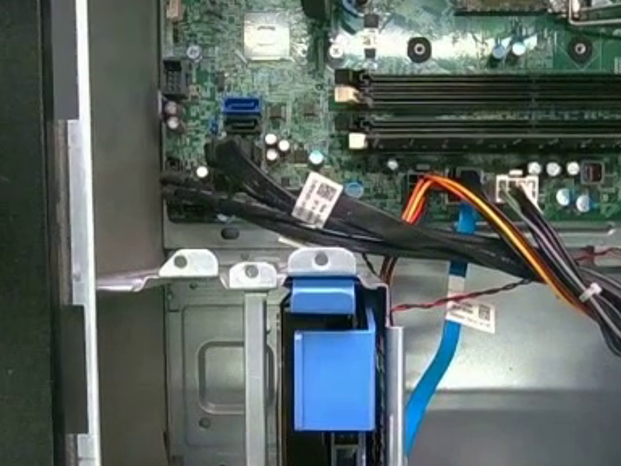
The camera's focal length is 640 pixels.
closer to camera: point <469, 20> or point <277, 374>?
point <277, 374>
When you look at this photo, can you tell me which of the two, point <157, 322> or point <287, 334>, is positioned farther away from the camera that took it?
point <157, 322>
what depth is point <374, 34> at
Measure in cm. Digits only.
30.7
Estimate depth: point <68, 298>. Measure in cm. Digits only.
15.7
